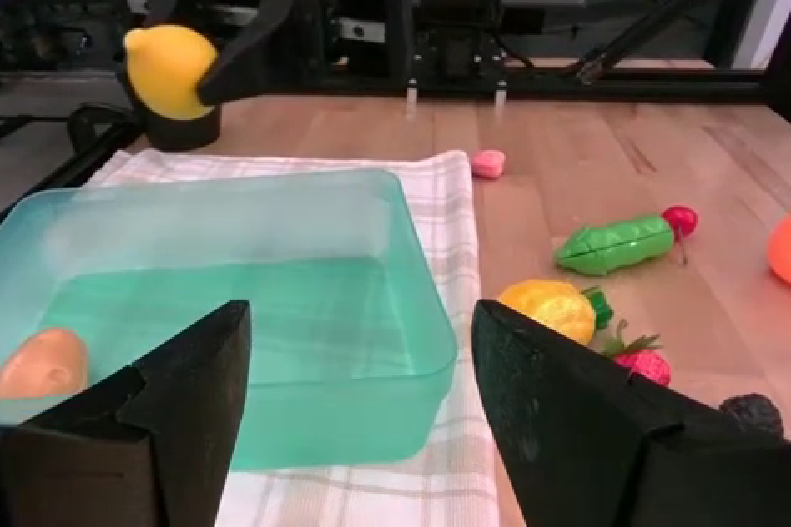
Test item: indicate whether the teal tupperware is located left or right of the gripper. Left
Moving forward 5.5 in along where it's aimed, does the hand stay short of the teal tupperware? Yes
